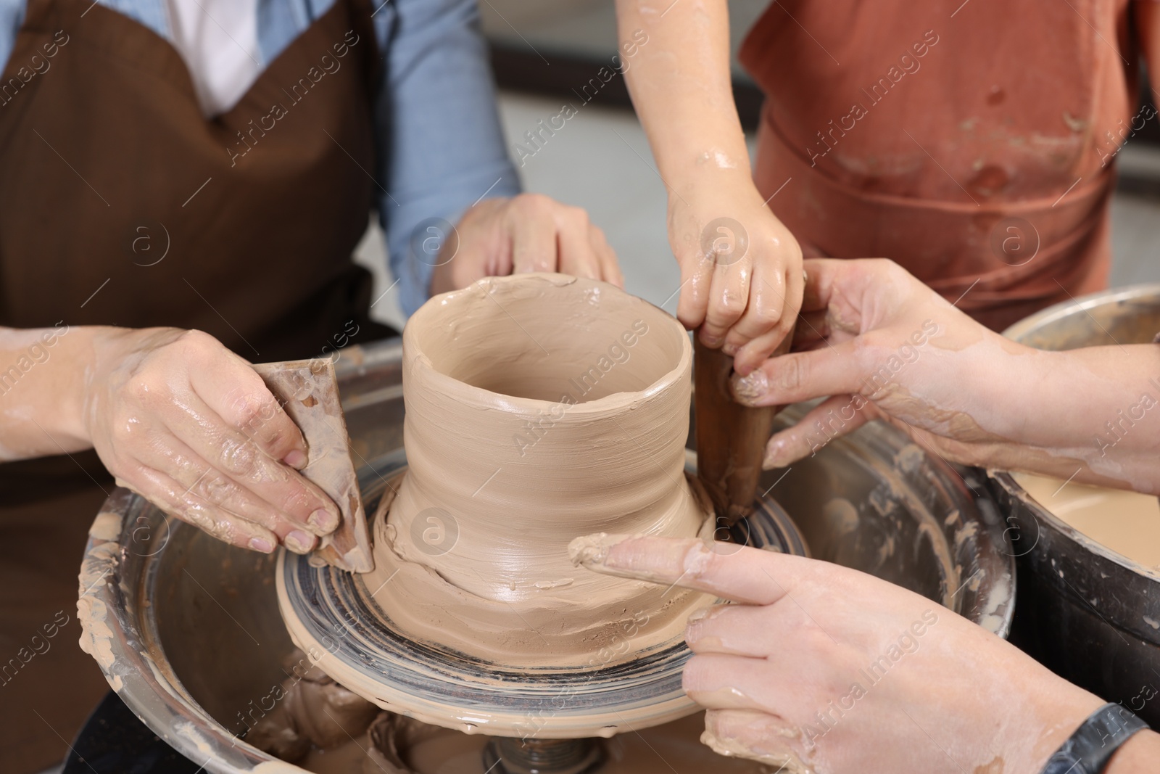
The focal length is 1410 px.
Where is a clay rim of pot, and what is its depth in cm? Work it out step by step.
Location: (502, 313)
Edge pixels: (403, 338), (690, 354)
Span in pixels = sqrt((690 - 403)^2 + (354 - 338)^2) = 287 px
Physical span: about 14.2 cm
Distance = focal length * physical span / span in pixels = 1410 * 14.2 / 287 = 69.8 cm
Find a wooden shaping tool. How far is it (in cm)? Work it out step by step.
Location: (324, 452)
Edge pixels: (296, 361), (361, 570)
Span in pixels = sqrt((361 - 296)^2 + (570 - 361)^2) = 219 px
Physical span: about 10.6 cm
Distance = focal length * physical span / span in pixels = 1410 * 10.6 / 219 = 68.2 cm
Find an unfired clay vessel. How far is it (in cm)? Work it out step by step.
Location: (537, 472)
Edge pixels: (510, 664), (565, 278)
Span in pixels = sqrt((565 - 510)^2 + (664 - 278)^2) = 390 px
Physical span: about 19.0 cm
Distance = focal length * physical span / span in pixels = 1410 * 19.0 / 390 = 68.7 cm
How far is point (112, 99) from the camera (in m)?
0.825
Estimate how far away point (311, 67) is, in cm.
90.3
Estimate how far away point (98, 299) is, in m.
0.853
